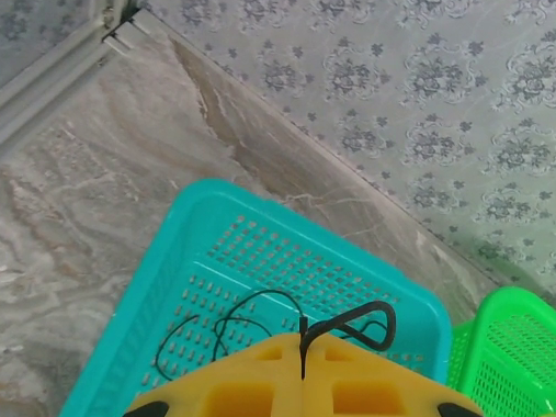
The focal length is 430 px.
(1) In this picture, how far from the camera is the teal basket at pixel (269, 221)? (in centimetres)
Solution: 34.1 centimetres
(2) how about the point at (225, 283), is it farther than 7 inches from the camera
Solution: yes
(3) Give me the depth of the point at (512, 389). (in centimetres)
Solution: 51.4 centimetres
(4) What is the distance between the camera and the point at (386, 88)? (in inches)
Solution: 16.7 inches
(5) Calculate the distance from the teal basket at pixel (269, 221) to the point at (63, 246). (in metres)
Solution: 0.178 metres
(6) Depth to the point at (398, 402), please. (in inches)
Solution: 2.6 inches
